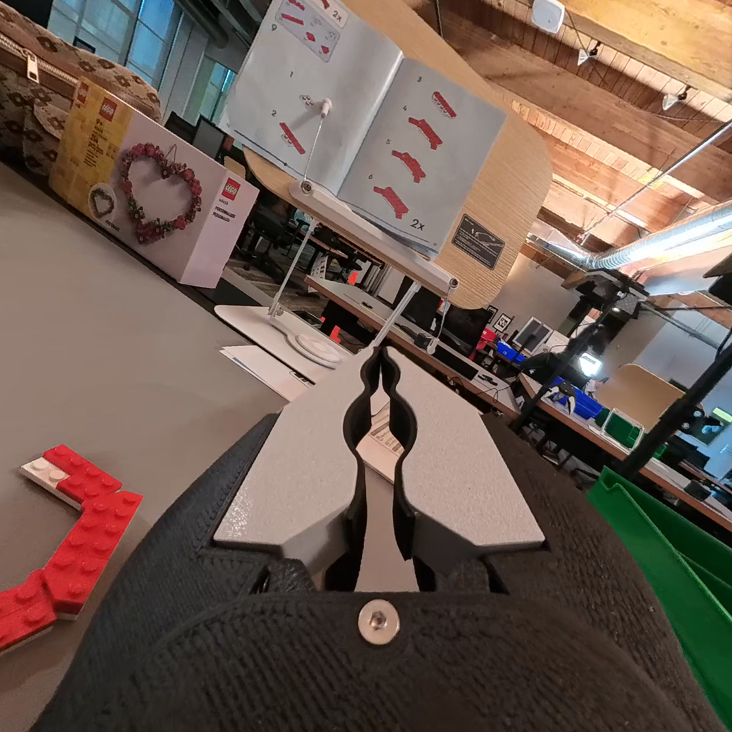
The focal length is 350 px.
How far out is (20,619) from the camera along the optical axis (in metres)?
0.108

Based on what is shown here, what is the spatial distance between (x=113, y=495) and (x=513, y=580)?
16.5 centimetres

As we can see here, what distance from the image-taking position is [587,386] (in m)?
3.582

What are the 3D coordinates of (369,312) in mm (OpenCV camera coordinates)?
(23, -259, 1755)

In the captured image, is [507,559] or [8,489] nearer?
[507,559]

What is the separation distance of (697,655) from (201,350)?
36.8 cm

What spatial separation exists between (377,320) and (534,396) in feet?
2.661

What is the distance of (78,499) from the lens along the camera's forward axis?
148mm

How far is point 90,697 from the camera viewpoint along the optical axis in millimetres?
46

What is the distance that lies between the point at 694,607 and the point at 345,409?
7.56 inches

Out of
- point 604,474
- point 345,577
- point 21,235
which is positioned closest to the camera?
point 345,577

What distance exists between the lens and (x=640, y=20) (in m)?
2.451

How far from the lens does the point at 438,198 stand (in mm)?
375

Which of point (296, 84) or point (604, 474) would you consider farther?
point (296, 84)

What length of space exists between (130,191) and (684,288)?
5398 millimetres

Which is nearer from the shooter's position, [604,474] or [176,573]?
[176,573]

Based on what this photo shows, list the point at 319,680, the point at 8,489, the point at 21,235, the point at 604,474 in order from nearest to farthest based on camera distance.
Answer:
1. the point at 319,680
2. the point at 8,489
3. the point at 604,474
4. the point at 21,235

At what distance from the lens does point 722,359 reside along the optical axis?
0.421m

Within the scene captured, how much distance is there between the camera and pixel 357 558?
7.77 inches

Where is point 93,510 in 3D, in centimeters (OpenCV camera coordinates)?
(-10.8, 5.8, 14.2)

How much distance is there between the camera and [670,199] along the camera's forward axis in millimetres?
4426

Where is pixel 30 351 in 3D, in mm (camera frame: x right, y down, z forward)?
(-196, -8, 216)

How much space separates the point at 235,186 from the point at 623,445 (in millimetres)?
1927
